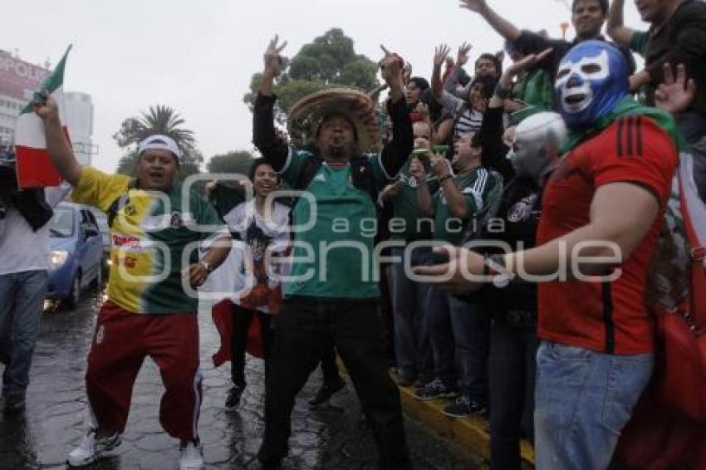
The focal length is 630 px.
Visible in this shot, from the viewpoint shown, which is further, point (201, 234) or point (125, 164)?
point (125, 164)

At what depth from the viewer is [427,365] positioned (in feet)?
17.0

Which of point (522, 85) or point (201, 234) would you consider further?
point (522, 85)

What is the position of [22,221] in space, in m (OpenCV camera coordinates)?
(-2.74, -0.11, 5.23)

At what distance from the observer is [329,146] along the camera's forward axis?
3.83 meters

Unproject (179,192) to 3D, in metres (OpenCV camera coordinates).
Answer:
(-1.14, -0.28, 4.14)

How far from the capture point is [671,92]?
101 inches

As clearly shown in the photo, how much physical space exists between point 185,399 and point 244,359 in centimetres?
144

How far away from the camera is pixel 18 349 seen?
490cm

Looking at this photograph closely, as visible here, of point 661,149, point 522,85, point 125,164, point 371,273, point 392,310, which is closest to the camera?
point 661,149

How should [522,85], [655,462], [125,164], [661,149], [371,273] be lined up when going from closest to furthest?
1. [661,149]
2. [655,462]
3. [371,273]
4. [522,85]
5. [125,164]

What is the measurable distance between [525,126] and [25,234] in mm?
4292

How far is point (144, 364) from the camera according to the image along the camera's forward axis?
6.57m

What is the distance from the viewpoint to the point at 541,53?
380cm

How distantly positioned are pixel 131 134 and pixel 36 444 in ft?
218

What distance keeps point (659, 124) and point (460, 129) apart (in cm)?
430

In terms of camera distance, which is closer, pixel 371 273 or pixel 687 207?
pixel 687 207

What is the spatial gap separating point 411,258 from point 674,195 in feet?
9.39

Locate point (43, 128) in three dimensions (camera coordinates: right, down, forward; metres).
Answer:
(-1.98, -0.68, 4.05)

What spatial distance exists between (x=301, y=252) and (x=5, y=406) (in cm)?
291

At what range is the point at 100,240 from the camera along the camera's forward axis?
41.0 ft

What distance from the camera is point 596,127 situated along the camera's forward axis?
6.49 feet

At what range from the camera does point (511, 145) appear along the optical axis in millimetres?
3881
